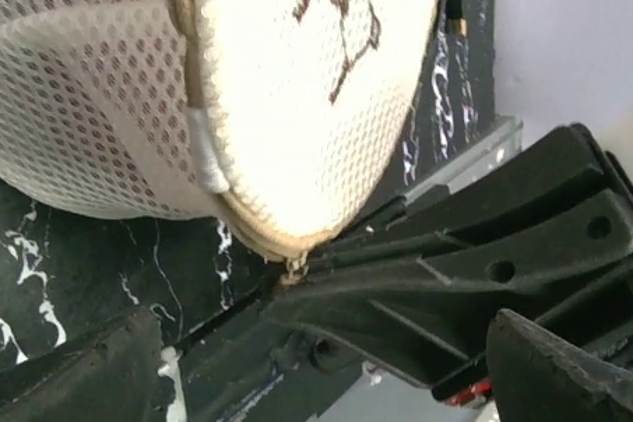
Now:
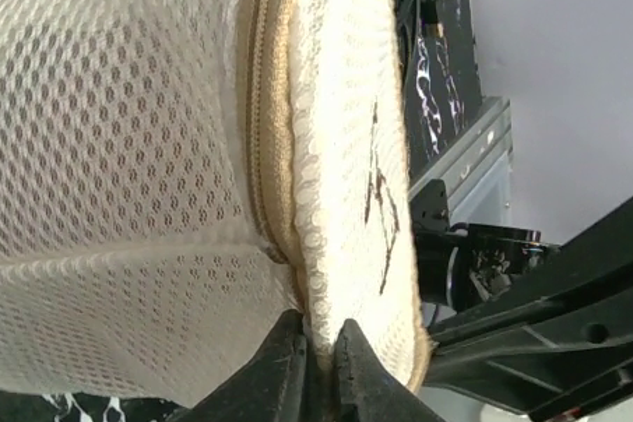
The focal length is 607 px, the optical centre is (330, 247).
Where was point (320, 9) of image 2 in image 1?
out of view
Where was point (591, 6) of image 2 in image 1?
[618, 30]
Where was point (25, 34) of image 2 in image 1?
out of view
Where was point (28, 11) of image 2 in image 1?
out of view
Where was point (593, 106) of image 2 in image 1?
hidden
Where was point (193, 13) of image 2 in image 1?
out of view
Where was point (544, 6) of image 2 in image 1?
[569, 25]
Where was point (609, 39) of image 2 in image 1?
out of view
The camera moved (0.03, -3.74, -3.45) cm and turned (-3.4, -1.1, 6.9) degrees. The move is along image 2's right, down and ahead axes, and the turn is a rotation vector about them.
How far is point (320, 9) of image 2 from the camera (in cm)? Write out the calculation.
Same point in image 1: out of view, so can't triangulate
Estimated depth ≈ 12.2 cm
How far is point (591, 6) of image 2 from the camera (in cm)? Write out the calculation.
Same point in image 1: (618, 30)
Lens distortion: small
Corrected for the turn = (618, 30) rotated by (3.4, 1.1, -6.9) degrees = (608, -49)
Parallax in y = -49 - 6 = -55 px
Pixels from centre = -49 - 247 = -296 px
Depth = (focal length × move down - pixels from centre × move ahead) / parallax = (607 × (-3.74) - (-296) × (-3.45)) / (-55) = (-2270.18 - 1021.2) / (-55) = -3291.38 / (-55) = 59.8 cm
